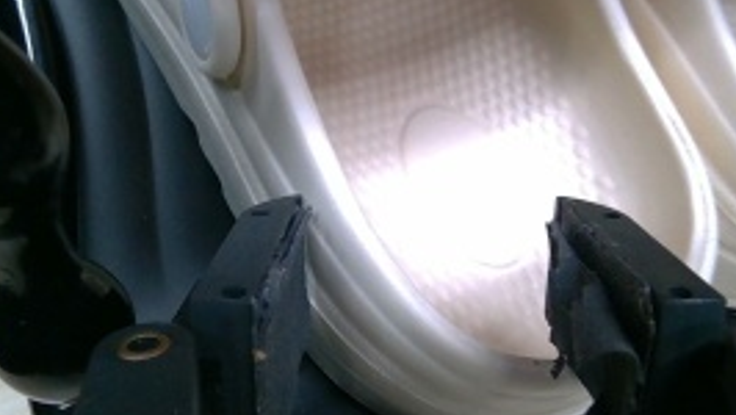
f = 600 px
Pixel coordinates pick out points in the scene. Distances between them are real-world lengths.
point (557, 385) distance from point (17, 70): 8.2 cm
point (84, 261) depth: 7.1 cm
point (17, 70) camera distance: 5.1 cm
